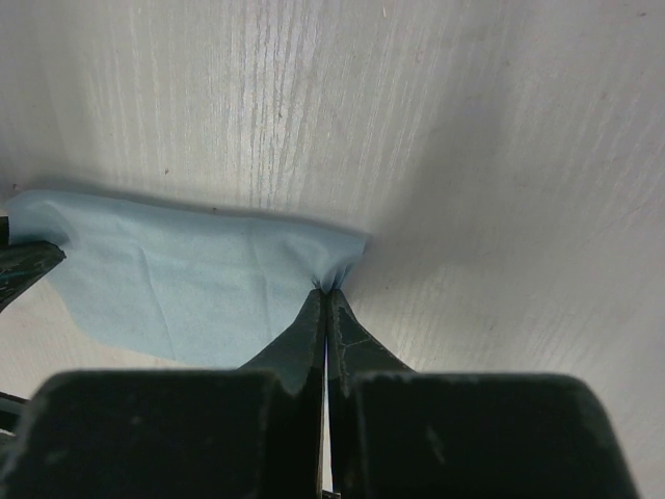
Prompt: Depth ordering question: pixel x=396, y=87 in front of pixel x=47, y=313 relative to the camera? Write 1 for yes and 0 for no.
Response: 1

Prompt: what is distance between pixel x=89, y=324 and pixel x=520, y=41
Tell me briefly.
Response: Best guess: 20.6 centimeters.

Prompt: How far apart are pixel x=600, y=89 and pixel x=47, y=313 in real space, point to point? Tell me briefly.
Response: Roughly 23.7 centimeters.

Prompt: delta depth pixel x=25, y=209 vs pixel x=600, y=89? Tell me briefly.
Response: Estimated 5.3 centimeters.

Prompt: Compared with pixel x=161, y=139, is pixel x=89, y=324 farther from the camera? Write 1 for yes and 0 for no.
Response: 1

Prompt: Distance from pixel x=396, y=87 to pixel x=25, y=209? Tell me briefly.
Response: Roughly 14.3 centimeters in a straight line.

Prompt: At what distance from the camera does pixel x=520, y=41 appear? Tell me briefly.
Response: Roughly 9.8 centimeters.

